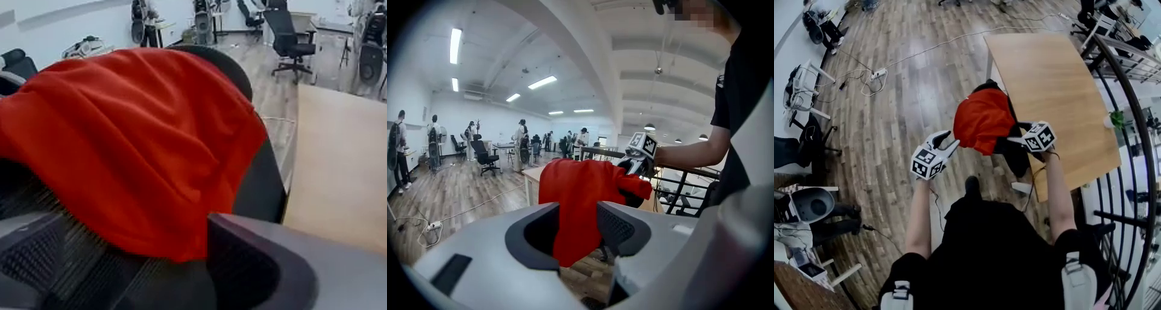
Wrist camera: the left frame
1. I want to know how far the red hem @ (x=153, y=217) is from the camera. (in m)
0.136 m
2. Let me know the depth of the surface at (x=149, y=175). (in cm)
12.4 cm
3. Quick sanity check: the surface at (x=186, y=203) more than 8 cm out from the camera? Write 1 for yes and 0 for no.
1
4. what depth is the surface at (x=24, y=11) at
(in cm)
114.1 cm
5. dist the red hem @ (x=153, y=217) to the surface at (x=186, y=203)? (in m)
0.027 m
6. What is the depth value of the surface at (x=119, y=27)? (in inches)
104.4 in
